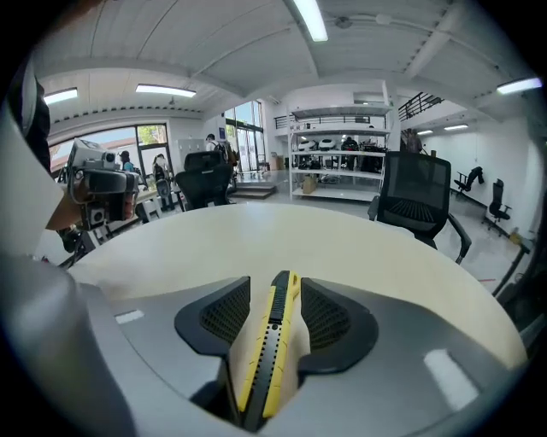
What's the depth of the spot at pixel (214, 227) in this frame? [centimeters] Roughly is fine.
31 cm from the camera.
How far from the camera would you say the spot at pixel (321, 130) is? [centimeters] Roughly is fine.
Close to 201 cm.
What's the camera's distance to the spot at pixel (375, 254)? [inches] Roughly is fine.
That's 7 in.
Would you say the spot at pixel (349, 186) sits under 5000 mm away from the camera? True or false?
true
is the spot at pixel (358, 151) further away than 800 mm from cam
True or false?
true
